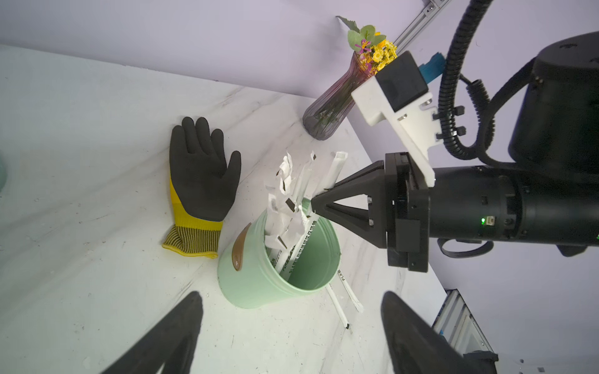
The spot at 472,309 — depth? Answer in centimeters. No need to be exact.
65 centimeters
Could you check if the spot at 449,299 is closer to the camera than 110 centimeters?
Yes
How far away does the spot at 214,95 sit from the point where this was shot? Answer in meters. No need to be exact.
0.47 meters
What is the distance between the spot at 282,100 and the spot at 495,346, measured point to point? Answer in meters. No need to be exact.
0.93 meters
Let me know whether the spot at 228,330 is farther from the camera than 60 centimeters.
No
